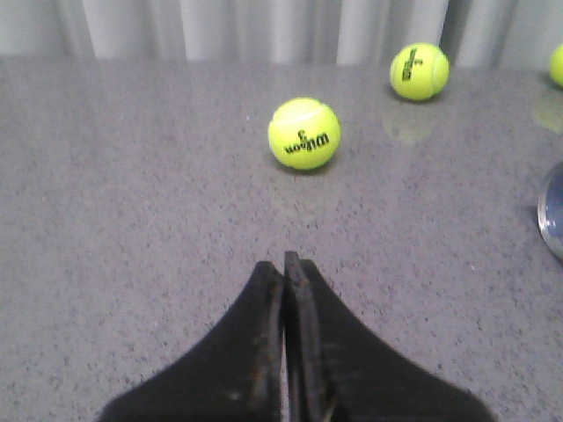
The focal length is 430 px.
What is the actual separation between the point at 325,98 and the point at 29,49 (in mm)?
468

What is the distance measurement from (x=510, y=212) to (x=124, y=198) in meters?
0.334

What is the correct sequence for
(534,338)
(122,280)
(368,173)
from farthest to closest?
(368,173) → (122,280) → (534,338)

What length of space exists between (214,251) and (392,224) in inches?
5.76

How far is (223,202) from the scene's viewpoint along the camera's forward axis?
1.243 feet

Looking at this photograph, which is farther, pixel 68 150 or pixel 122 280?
pixel 68 150

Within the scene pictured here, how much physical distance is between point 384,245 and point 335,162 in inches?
4.71

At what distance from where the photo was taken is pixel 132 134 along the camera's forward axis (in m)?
0.473

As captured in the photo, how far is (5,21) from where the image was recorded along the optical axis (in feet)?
2.081

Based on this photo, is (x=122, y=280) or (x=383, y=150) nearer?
(x=122, y=280)

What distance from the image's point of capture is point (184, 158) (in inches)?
17.10

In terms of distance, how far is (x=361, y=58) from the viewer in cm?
63.6

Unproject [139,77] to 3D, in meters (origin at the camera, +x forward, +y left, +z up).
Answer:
(0.602, 0.198, 0.158)

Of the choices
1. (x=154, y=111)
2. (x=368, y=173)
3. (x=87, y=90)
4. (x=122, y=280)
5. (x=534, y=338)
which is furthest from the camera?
(x=87, y=90)

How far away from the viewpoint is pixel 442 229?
35.0cm

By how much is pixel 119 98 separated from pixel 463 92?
0.437 m

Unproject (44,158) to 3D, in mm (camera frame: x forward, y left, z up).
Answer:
(436, 239, 33)

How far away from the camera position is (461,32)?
623 mm

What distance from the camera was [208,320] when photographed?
0.284 meters

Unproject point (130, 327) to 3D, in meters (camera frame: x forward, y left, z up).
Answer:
(0.281, 0.098, -0.088)

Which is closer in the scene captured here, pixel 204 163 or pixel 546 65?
pixel 204 163

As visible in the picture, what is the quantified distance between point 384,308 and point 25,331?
0.234 metres

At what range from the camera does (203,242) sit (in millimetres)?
341
